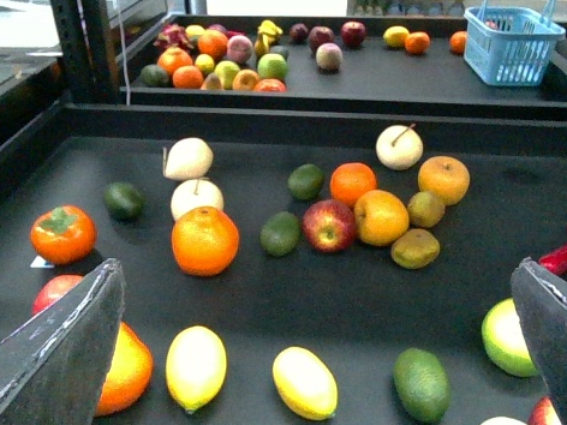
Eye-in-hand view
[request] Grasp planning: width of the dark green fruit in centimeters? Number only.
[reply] 5.7
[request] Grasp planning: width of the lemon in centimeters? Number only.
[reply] 7.6
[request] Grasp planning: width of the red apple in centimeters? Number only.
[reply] 8.2
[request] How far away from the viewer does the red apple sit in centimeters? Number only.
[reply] 72.7
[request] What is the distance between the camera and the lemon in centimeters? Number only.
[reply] 51.2
